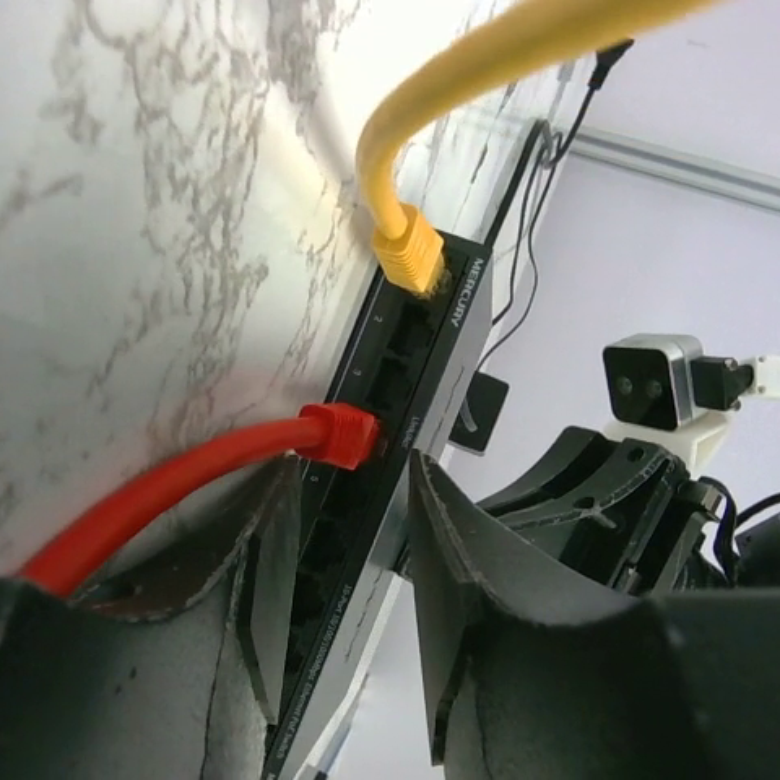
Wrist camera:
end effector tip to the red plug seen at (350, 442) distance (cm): 1.3
